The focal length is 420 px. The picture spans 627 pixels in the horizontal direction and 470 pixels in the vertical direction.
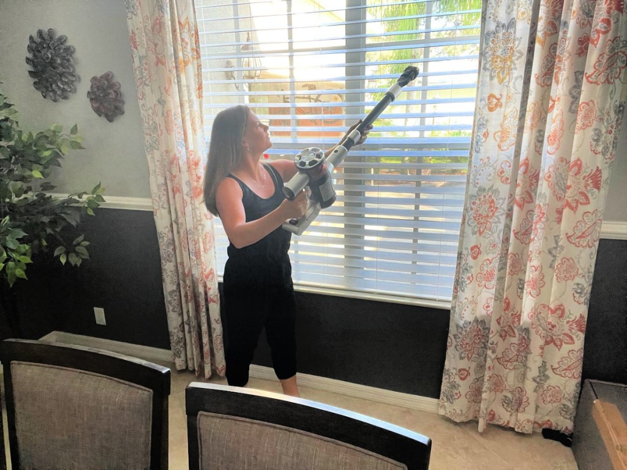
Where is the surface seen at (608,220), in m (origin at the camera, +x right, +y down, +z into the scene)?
(1.08, -0.05, 1.54)

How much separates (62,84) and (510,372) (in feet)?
8.08

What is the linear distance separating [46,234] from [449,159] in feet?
6.15

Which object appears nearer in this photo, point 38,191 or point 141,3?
point 141,3

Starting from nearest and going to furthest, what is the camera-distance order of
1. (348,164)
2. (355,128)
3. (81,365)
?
(81,365), (355,128), (348,164)

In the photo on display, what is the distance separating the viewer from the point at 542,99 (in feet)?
4.66

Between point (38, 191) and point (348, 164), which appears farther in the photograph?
point (38, 191)

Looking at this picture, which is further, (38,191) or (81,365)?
(38,191)

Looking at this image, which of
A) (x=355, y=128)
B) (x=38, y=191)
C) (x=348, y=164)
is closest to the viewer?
(x=355, y=128)

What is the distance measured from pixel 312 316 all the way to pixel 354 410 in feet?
1.54

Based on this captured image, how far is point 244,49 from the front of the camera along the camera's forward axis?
1870mm

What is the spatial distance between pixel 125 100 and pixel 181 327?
1173 millimetres

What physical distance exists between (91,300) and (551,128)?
8.08ft

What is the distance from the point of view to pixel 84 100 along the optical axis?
2111 millimetres

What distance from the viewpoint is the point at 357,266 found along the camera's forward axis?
1950mm

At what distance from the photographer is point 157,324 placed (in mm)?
2375

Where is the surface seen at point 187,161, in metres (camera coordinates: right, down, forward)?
(-0.58, -0.33, 1.92)

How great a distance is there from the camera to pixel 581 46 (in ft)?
4.37

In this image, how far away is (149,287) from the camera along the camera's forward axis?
232 centimetres

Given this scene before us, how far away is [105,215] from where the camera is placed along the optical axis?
89.7 inches

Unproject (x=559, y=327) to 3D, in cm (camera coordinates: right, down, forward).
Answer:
(93, 35, 159)

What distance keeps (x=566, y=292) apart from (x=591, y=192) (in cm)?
38

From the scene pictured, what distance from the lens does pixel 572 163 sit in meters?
1.42
